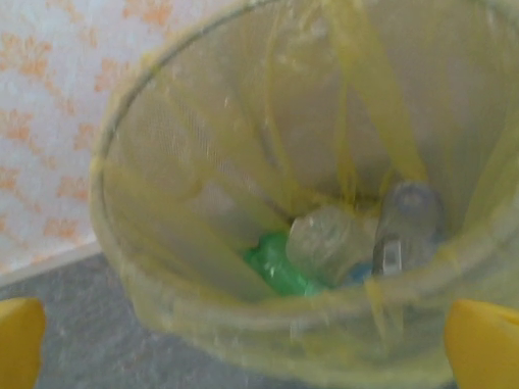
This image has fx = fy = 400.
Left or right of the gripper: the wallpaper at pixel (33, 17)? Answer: left
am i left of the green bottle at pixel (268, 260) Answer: yes
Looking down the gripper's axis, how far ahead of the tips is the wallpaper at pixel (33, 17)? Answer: 331mm
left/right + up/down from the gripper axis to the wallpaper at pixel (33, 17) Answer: 201mm to the left and 37mm up
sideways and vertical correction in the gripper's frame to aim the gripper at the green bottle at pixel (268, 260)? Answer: 24mm to the right and 193mm down
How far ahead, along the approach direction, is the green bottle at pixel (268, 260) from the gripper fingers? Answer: 259mm
